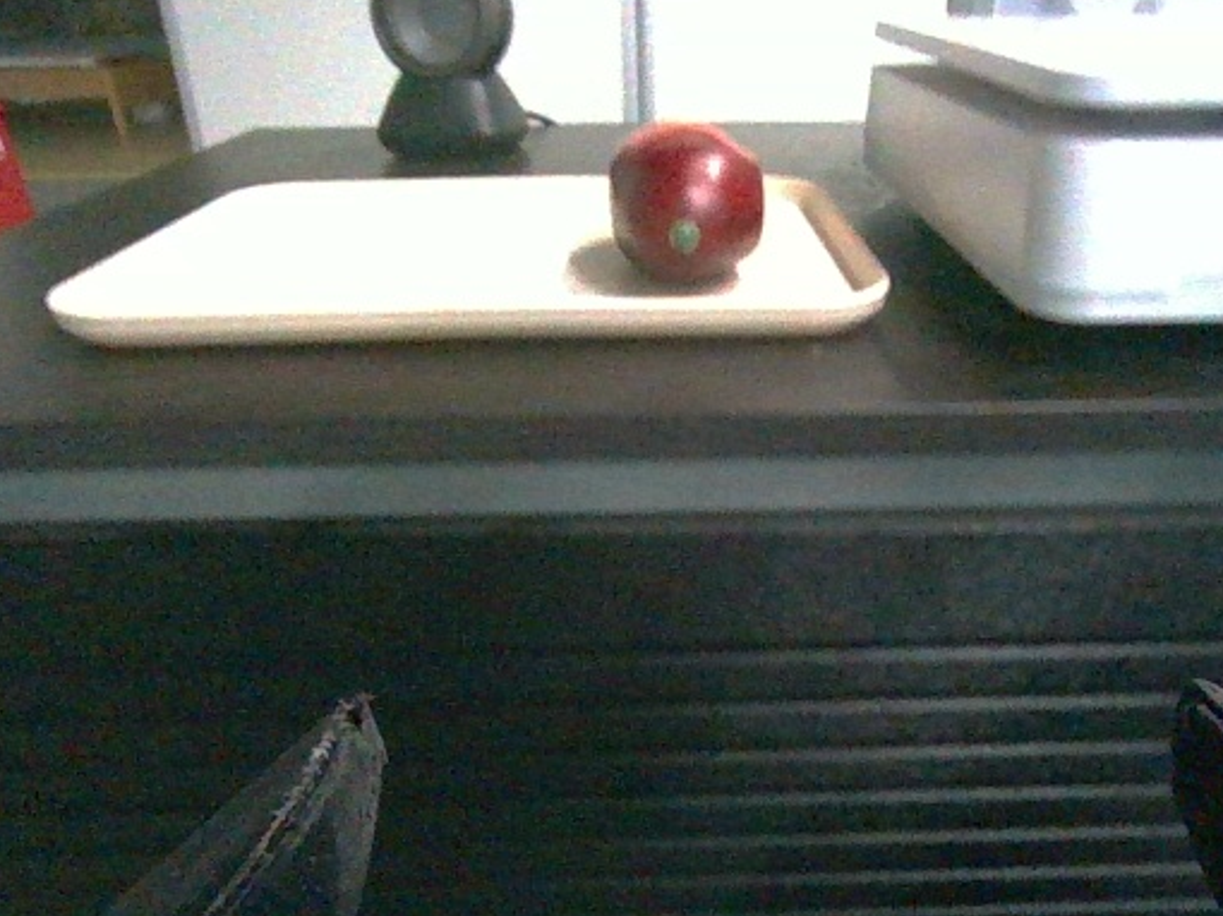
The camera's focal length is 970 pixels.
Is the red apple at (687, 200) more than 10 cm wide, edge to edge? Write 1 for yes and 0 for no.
0
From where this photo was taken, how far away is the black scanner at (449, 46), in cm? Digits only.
64.6
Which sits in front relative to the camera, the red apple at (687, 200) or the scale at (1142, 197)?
scale
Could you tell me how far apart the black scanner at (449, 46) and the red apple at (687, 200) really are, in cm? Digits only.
39.0
